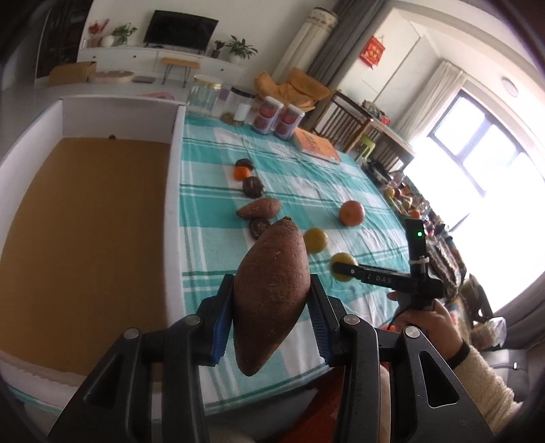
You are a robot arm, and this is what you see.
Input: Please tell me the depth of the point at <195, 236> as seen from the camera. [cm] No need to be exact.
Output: 31 centimetres
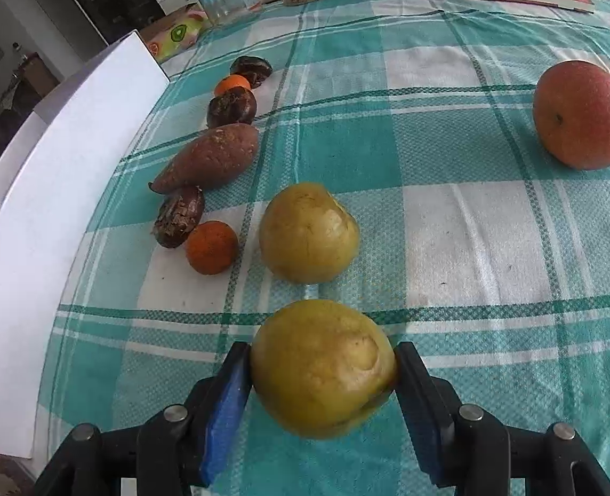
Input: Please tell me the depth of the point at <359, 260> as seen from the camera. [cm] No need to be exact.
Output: 17 centimetres
